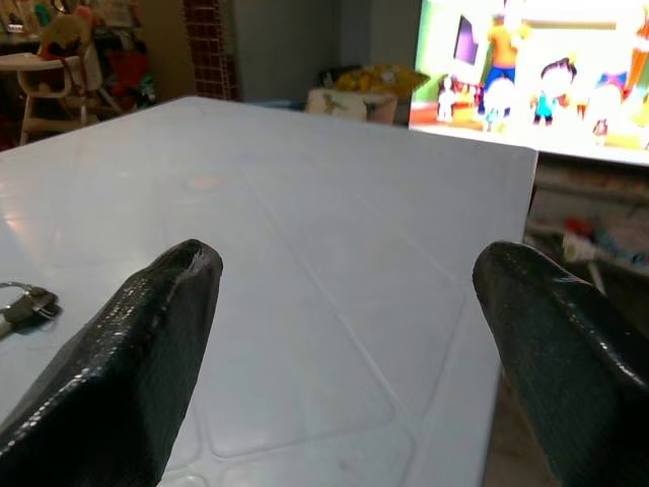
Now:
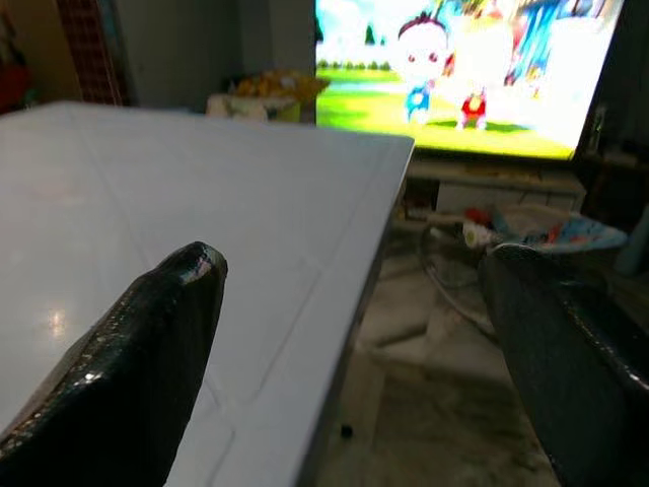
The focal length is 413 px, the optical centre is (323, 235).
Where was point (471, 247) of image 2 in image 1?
[570, 261]
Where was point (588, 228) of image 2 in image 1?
out of view
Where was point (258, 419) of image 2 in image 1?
[423, 430]
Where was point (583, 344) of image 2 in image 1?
on the gripper
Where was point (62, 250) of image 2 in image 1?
[218, 243]
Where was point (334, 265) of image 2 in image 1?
[470, 284]
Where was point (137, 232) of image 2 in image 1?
[279, 232]
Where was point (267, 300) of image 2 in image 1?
[411, 314]
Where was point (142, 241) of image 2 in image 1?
[286, 242]
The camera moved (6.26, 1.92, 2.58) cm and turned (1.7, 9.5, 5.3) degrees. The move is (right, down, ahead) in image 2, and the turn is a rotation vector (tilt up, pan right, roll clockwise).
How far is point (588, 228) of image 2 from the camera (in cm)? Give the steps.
Same point in image 1: out of view, so can't triangulate
Depth ≈ 124.6 cm
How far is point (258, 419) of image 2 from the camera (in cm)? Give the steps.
Same point in image 1: (423, 430)
Lens distortion: small
Without the rotation = (423, 430) rotated by (-1.7, -9.5, -5.3) degrees = (371, 432)
Parallax in x = 371 − 258 = 113 px
Pixels from centre = 371 − 323 = 48 px
Depth = (focal length × move right − pixels from centre × move ahead) / parallax = (413 × 6.26 − 48 × 2.58) / 113 = (2585.38 − 123.84) / 113 = 2461.54 / 113 = 21.8 cm
